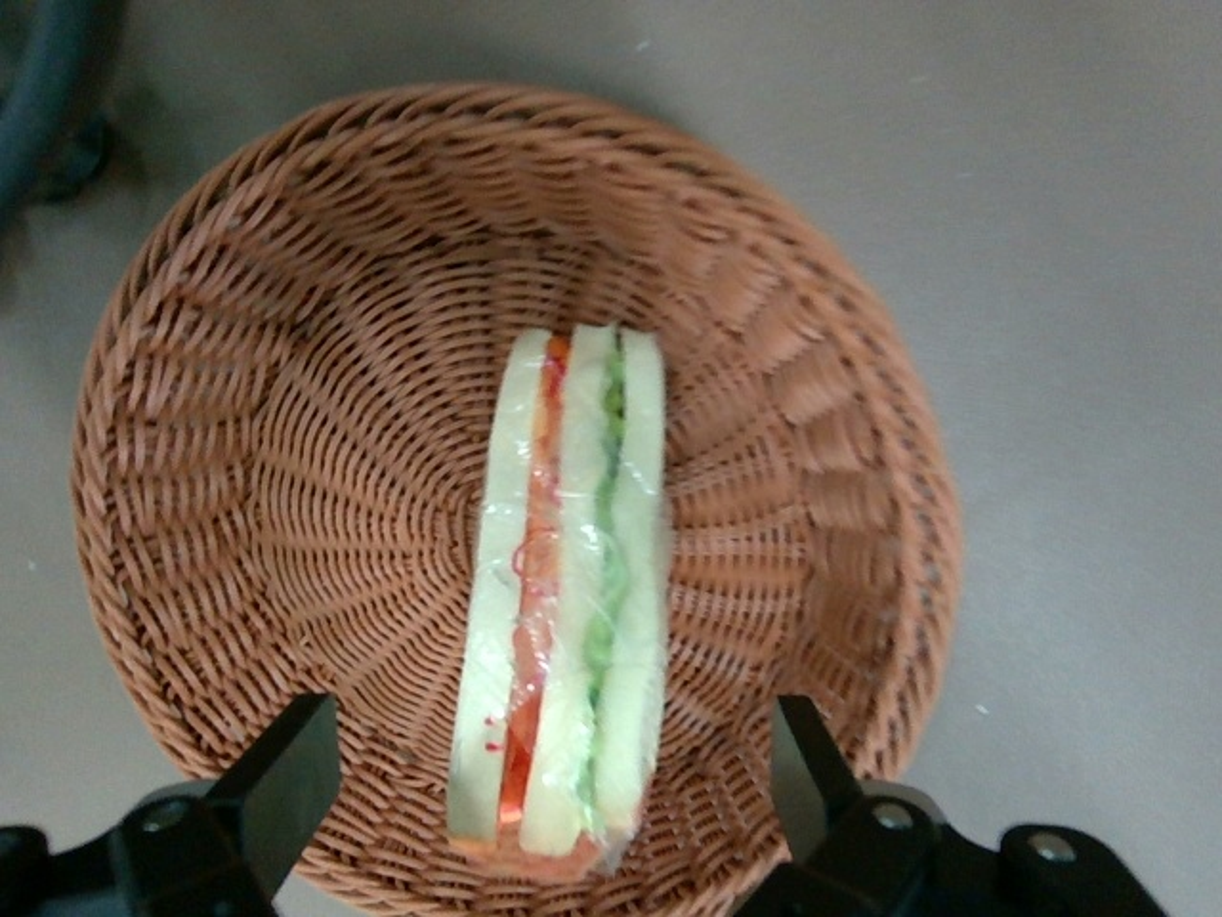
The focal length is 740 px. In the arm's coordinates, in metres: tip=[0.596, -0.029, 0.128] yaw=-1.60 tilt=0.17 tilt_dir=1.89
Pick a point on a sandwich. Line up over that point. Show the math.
Sandwich: pixel (564, 612)
Where the gripper would land: (589, 640)
Offset right in the picture ≈ -0.007 m
Offset up in the picture ≈ 0.007 m
Picture right, in the arm's axes = (cos(yaw), sin(yaw)) = (cos(-1.60), sin(-1.60)) = (-0.029, -1.000)
Picture up, in the arm's axes = (-sin(yaw), cos(yaw)) = (1.000, -0.029)
Move = offset right × picture right + offset up × picture up = -0.007 × (-0.029, -1.000) + 0.007 × (1.000, -0.029) = (0.007, 0.007) m
New position = tip + move = (0.596, -0.029) + (0.007, 0.007) = (0.603, -0.022) m
Distance to move = √(0.007² + 0.007²) = 0.010 m
Lined up before moving (within 0.02 m)? 0.010 < 0.02, so yes
